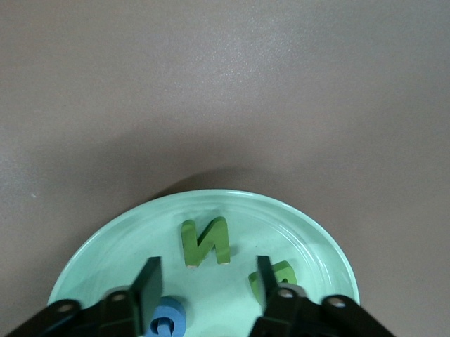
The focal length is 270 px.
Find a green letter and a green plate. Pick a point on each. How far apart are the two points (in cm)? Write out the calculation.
Green letter: pixel (214, 236), depth ≈ 17.5 cm
Green plate: pixel (222, 308), depth ≈ 19.2 cm
Offset in the image plane ≈ 5.6 cm
Depth offset = 19.2 − 17.5 = 1.7 cm
Total distance = √(offset in the image plane² + depth offset²) = √(5.6² + 1.7²) = 5.9 cm
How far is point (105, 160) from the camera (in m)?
0.166
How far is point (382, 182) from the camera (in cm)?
19.0
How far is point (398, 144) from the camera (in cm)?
18.5
